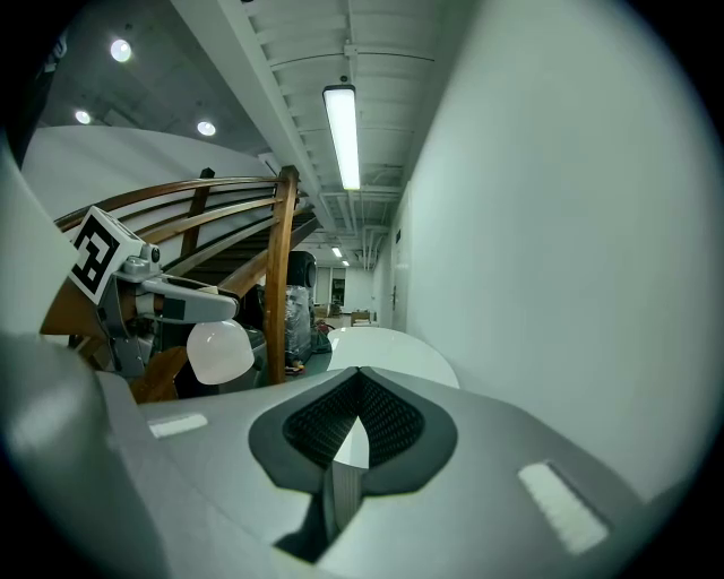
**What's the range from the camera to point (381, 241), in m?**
3.44 m

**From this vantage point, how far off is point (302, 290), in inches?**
82 in

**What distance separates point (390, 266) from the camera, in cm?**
252 cm

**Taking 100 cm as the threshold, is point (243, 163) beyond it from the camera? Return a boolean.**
true

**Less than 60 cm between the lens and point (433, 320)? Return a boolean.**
false

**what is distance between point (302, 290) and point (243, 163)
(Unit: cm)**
259 cm

